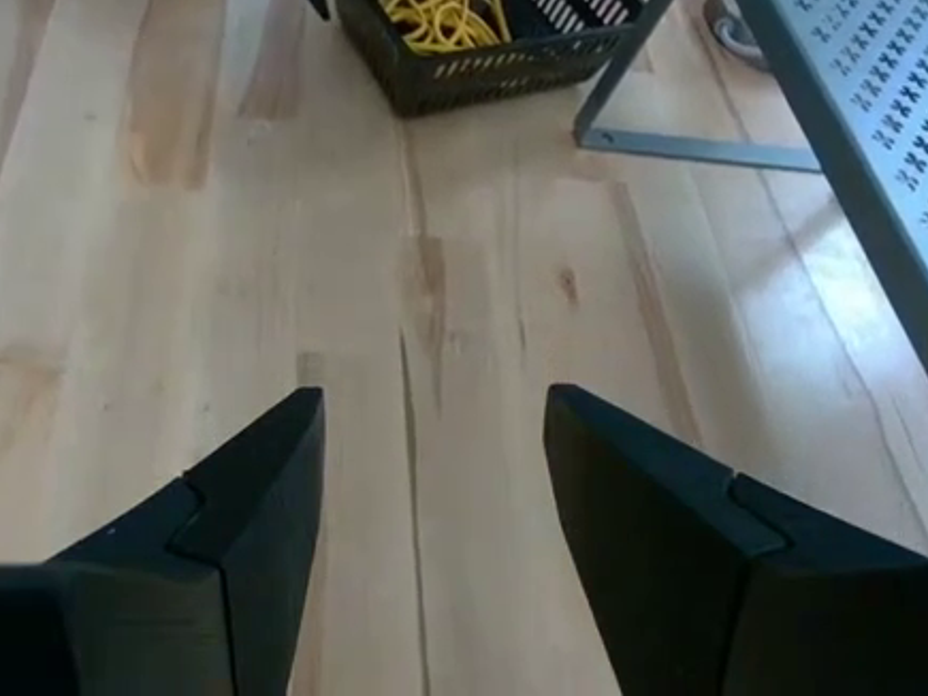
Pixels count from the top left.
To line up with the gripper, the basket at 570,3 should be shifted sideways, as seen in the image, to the left.
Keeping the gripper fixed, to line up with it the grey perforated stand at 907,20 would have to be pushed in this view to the left.
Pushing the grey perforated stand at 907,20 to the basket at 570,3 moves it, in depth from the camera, farther
